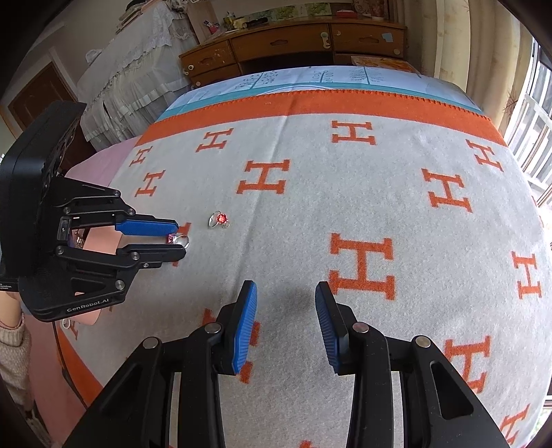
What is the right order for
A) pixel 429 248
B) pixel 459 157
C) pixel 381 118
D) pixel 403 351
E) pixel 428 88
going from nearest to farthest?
pixel 403 351 < pixel 429 248 < pixel 459 157 < pixel 381 118 < pixel 428 88

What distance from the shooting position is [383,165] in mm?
172

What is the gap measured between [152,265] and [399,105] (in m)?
0.336

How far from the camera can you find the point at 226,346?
7.0cm

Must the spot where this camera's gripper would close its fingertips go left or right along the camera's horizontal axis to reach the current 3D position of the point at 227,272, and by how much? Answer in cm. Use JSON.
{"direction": "left", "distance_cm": 4.6}

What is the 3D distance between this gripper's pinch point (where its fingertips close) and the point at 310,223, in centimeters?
5.9

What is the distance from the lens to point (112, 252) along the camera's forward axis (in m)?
0.195

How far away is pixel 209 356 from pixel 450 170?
0.237 m

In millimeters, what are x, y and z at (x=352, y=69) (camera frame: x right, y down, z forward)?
(127, -323, 296)

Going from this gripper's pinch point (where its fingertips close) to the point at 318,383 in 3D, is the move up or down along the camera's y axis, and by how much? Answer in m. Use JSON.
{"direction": "down", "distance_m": 0.055}

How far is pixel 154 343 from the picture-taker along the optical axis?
6.2 cm

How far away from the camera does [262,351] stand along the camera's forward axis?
0.407ft

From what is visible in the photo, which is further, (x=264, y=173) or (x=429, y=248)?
(x=264, y=173)

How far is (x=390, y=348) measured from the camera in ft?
0.229

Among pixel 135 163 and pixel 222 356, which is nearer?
pixel 222 356

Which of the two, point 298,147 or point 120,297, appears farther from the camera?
point 298,147

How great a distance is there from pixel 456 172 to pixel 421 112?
0.369 ft

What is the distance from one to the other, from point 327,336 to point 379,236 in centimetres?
8.8

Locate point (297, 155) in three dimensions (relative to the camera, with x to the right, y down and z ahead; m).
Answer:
(0.012, -0.080, 0.198)

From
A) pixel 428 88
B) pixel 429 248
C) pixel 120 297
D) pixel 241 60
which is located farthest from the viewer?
pixel 241 60

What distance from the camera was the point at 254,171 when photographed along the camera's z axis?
20.0 centimetres

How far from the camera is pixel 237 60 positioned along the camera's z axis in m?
0.795

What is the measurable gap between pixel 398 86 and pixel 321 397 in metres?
0.408

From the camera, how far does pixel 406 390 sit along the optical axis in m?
0.054

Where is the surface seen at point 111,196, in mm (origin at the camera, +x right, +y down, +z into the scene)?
(-154, -36, 137)

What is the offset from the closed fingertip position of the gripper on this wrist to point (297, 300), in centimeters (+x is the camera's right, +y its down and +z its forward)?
(0.6, 0.6, 0.6)

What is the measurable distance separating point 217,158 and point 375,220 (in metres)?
0.183
